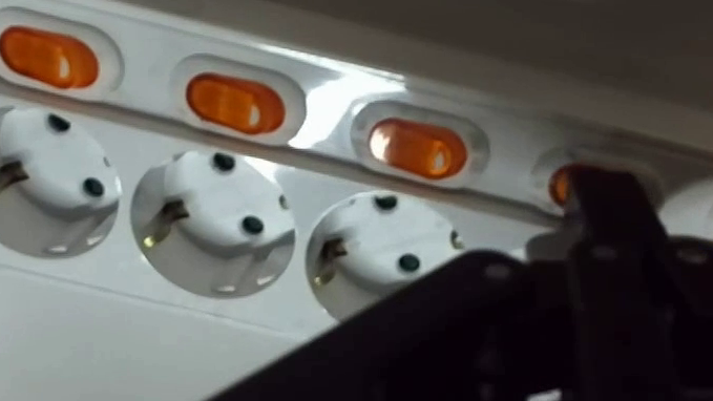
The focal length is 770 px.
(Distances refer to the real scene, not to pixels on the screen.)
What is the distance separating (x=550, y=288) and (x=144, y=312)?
0.530 ft

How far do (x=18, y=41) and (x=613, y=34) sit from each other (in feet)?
0.455

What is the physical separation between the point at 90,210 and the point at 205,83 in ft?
0.190

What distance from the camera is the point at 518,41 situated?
193 mm

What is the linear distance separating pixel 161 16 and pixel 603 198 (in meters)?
0.102

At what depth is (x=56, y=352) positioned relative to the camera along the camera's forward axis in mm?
267

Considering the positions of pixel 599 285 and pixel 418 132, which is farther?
pixel 418 132

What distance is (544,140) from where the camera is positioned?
16.7cm

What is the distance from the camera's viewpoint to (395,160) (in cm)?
17.4

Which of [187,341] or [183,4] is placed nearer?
[183,4]

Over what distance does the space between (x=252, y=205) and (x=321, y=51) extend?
0.168 ft

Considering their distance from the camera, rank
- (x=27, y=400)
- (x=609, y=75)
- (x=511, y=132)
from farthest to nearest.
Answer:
(x=27, y=400) → (x=609, y=75) → (x=511, y=132)

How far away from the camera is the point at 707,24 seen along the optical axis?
18.2 centimetres

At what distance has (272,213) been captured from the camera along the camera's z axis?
204 millimetres

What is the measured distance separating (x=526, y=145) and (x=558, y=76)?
0.033 metres

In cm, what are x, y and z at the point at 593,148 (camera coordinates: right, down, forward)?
(5.3, -1.1, 16.6)

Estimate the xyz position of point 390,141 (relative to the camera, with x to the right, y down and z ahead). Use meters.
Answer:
(0.008, -0.013, 0.173)

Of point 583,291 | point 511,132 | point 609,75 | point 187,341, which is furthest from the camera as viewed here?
point 187,341

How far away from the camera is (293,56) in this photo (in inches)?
6.67

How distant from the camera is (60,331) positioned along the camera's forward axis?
0.861ft

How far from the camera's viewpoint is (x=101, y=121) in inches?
7.15

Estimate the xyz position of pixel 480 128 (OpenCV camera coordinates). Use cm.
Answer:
(2.8, -1.6, 16.9)
